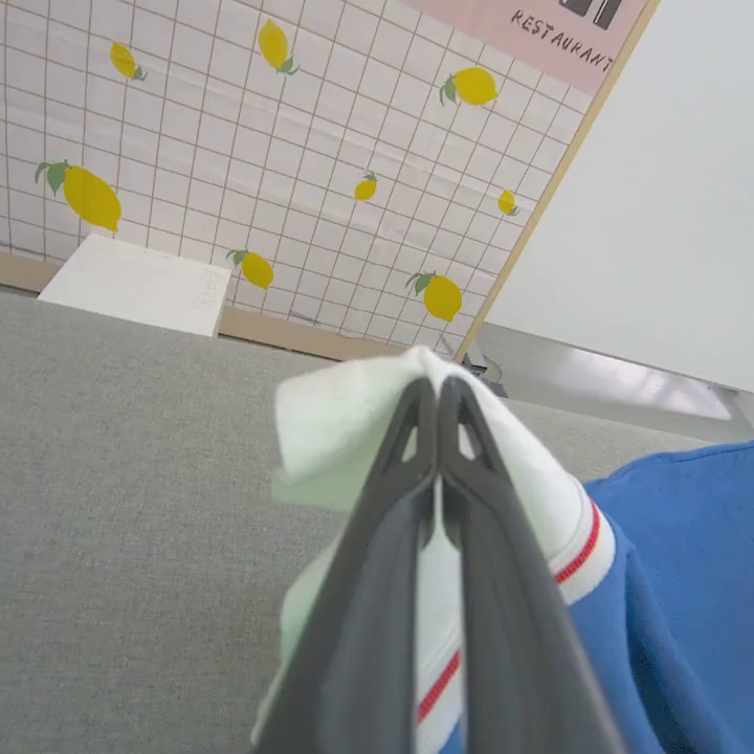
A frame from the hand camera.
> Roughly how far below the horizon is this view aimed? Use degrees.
35°
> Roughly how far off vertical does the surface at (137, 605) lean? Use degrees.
90°
